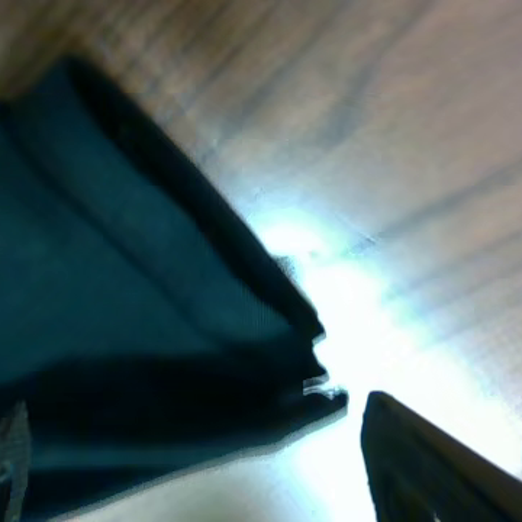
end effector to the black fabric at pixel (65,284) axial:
6.5cm
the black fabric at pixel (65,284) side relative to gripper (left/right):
left
